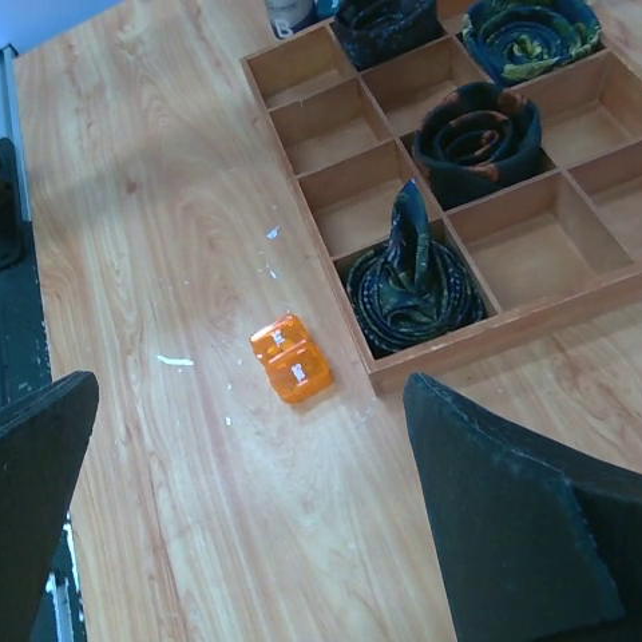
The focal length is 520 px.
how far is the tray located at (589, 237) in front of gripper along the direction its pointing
Around 18.2 cm
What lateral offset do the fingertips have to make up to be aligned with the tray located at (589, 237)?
21.8 cm right
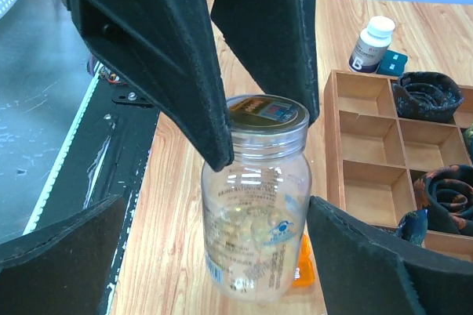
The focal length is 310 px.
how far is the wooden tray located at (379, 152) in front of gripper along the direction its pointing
Around 22.2 cm
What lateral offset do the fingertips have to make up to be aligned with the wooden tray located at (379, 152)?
23.0 cm right
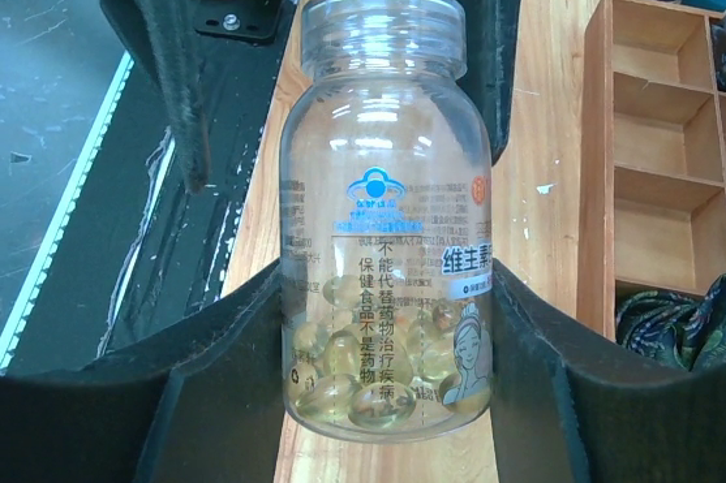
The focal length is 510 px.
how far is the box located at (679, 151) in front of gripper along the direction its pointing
Around 22.3 cm
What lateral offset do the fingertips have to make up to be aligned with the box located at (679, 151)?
22.8 cm right
